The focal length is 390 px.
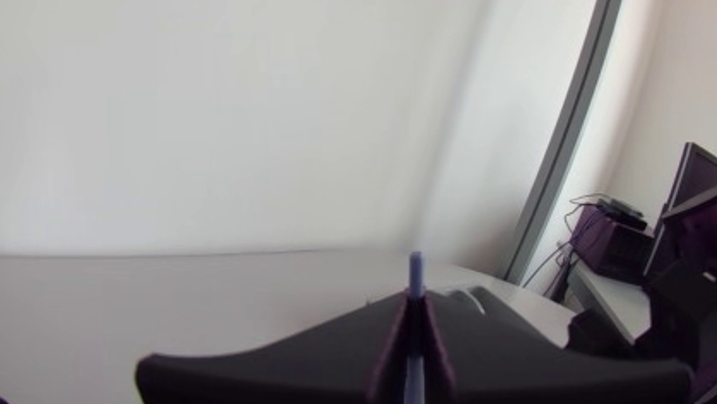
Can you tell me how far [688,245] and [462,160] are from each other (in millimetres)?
846

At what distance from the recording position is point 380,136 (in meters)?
0.828

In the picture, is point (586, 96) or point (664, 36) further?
point (664, 36)

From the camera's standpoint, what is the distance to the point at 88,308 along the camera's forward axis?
44.3 cm

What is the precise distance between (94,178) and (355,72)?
0.513 metres

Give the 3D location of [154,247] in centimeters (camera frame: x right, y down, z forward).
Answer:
(-37.3, 8.0, 63.4)

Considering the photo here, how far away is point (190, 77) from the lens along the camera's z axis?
55.9 centimetres

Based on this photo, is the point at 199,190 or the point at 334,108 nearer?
the point at 199,190

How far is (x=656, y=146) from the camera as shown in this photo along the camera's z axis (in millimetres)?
1626

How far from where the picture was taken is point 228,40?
56.7 centimetres

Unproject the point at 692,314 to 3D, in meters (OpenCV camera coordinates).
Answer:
(0.161, 0.057, 0.132)

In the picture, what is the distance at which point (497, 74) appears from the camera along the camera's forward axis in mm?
951

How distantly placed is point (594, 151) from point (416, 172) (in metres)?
1.162

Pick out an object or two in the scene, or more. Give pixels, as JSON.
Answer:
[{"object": "thin blue utensil", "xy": [416, 358]}]

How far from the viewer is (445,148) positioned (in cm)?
95.3

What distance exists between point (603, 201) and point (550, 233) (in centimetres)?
24.4

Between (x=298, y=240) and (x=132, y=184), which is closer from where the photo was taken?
(x=132, y=184)

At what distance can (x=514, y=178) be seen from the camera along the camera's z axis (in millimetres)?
1202
